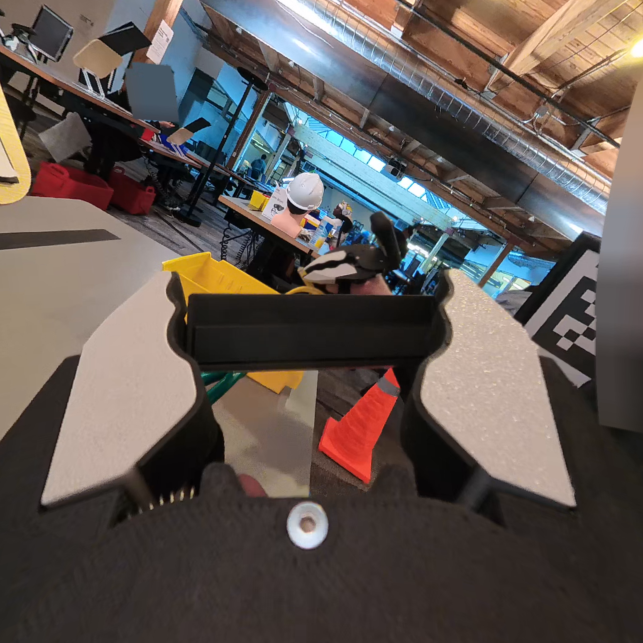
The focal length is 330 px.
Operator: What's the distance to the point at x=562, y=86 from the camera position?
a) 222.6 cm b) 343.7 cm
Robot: b
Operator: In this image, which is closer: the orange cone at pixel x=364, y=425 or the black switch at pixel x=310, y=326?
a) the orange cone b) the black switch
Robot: b
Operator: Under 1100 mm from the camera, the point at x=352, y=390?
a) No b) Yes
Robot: a
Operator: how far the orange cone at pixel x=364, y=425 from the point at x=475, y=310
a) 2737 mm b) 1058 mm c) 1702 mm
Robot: c
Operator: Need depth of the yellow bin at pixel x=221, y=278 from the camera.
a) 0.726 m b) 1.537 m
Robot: a
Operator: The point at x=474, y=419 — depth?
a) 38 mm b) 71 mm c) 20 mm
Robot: b
